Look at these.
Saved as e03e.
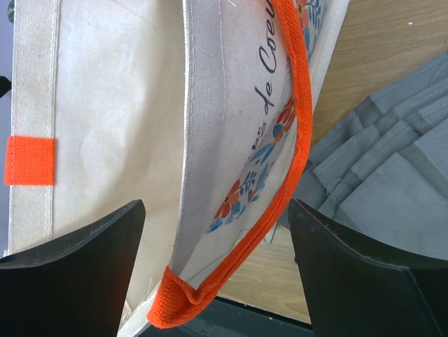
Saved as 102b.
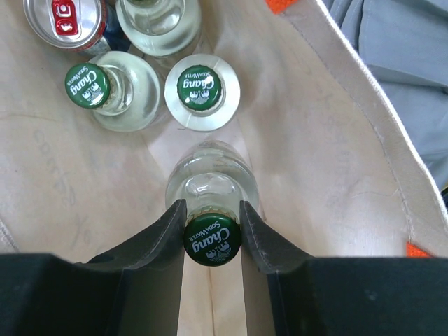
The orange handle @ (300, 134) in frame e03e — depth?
Approximately 22.4 cm.

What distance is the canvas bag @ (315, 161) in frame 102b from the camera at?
Approximately 20.4 cm.

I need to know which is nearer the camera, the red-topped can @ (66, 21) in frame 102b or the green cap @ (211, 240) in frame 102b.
The green cap.

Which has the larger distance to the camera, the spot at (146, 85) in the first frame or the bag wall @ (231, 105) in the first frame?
The spot at (146, 85) in the first frame.

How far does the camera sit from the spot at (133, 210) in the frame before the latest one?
Approximately 13.3 cm.

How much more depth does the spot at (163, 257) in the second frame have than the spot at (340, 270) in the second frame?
Approximately 4.1 cm.

